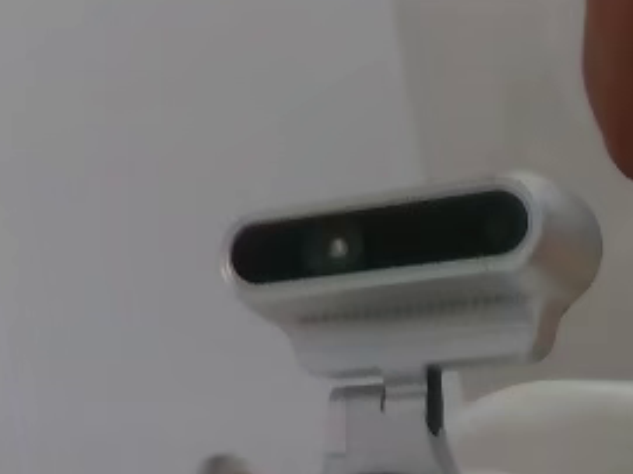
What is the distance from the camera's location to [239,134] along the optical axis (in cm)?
77.1

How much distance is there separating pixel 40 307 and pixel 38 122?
0.100 meters

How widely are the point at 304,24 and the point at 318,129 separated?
5.8cm

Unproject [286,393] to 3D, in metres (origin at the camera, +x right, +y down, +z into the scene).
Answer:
(-0.017, 0.084, 0.775)

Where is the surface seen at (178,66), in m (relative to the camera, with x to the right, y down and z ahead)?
(-0.075, -0.093, 0.769)

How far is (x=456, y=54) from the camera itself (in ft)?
5.499

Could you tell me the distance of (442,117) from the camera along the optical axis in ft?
5.500

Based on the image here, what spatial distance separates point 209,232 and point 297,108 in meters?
0.083

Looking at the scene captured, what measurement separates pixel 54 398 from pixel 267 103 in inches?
7.73

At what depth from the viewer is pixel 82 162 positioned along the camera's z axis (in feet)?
2.512

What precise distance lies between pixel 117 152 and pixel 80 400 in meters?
0.135

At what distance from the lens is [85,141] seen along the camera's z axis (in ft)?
2.512

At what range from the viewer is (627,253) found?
167.9 centimetres

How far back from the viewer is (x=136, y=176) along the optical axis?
0.768 metres

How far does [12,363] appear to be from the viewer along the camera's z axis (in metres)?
0.764

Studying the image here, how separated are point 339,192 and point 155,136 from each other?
0.344 ft

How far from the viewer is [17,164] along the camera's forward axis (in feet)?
2.504

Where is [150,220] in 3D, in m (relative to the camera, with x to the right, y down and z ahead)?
(-0.090, -0.009, 0.768)
